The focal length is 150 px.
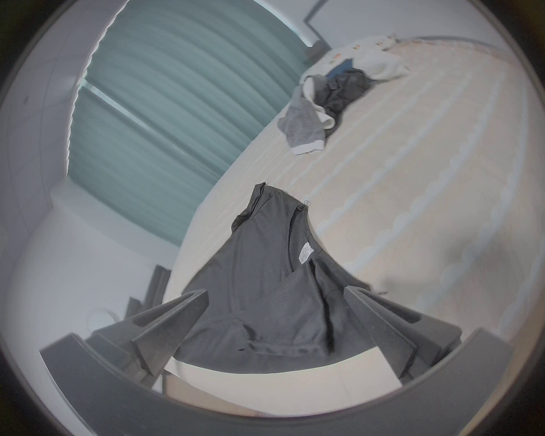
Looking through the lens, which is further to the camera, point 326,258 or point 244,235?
point 244,235

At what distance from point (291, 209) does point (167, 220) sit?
2.428m

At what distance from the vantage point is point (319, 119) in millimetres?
301

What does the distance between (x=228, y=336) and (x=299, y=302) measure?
176 millimetres

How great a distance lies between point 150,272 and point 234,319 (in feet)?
8.230

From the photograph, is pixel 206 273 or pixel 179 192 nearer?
pixel 206 273

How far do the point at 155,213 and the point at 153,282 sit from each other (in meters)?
1.065

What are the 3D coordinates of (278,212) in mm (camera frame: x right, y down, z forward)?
(13, -11, 305)

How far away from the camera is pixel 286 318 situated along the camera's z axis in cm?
17.7

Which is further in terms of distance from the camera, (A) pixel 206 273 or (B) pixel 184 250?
(B) pixel 184 250

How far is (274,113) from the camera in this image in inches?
52.58

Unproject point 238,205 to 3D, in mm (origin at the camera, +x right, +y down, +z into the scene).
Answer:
(-127, -45, 538)

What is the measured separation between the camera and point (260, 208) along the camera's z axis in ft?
1.235

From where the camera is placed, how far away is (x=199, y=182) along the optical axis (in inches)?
68.21

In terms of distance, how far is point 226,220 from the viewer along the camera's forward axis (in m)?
0.557

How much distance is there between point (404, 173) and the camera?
0.148 metres

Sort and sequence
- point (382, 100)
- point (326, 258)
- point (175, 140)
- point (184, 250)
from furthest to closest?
point (175, 140) → point (184, 250) → point (382, 100) → point (326, 258)

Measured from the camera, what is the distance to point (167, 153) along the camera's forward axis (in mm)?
1423

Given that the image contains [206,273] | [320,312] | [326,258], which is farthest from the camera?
[206,273]

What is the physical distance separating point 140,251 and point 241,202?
2.441m

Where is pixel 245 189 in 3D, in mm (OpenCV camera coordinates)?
(-103, -113, 568)

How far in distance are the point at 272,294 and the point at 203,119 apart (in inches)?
67.39

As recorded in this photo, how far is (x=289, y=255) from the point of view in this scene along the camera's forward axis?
0.231 m
